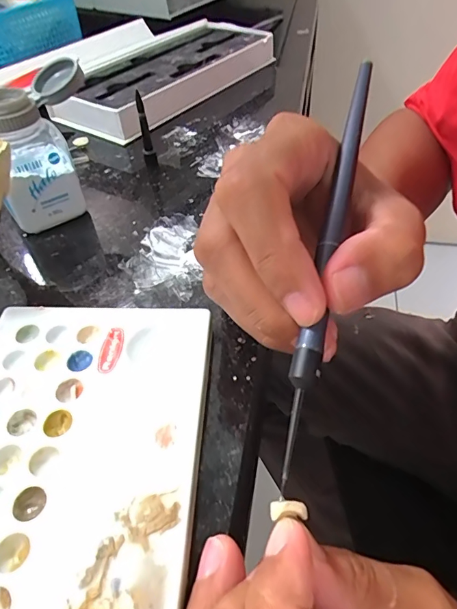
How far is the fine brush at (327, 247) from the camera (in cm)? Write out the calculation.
Edges: (371, 67), (282, 473)
Actual size across the line of sight ~ 13.7 cm
Size in the image = sqrt((371 - 282)**2 + (473 - 67)**2) = 416 px
Focal length ~ 430 px
Depth = focal length * actual size / size in the image = 430 * 13.7 / 416 = 14.2 cm
